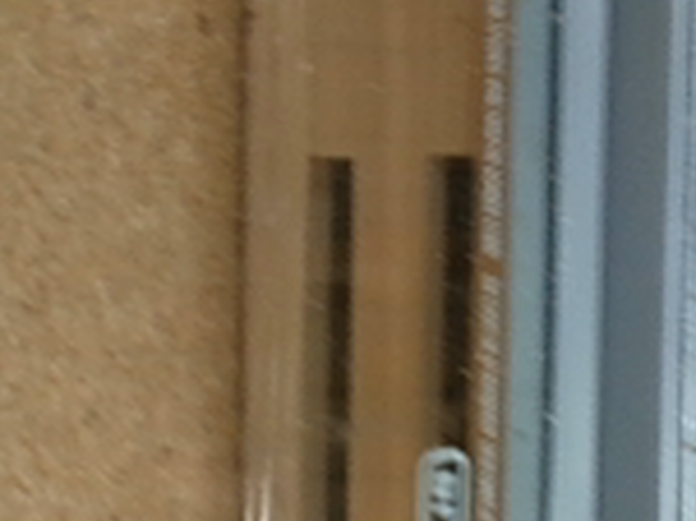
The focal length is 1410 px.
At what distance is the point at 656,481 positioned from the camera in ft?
0.772

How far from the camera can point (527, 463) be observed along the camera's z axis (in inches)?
8.80

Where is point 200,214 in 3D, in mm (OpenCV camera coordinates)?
(-27, -8, 258)

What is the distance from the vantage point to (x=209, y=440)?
0.855 ft

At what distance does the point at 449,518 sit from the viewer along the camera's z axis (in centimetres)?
20.9

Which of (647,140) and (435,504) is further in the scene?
(647,140)

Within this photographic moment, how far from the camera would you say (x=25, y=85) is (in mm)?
221

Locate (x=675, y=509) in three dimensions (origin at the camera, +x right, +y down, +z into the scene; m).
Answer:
(0.055, 0.042, 0.236)

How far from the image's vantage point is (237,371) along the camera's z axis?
0.268m

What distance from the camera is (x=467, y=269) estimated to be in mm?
245

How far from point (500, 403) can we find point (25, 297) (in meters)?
0.076

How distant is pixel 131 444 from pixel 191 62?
2.72 inches

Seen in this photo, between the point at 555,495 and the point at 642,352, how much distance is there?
0.029 metres

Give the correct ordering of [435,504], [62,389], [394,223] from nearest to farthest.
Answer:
[435,504], [62,389], [394,223]

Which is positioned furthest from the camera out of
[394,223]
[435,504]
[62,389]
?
[394,223]

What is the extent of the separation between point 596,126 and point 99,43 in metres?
0.083

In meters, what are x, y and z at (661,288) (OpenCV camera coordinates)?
(0.052, 0.005, 0.235)

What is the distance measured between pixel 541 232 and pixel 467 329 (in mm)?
28

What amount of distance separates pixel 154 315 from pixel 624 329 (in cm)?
8.1

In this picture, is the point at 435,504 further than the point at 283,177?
No

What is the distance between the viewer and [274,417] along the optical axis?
10.45 inches

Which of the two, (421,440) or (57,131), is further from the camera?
(421,440)

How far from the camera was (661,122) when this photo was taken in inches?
9.24
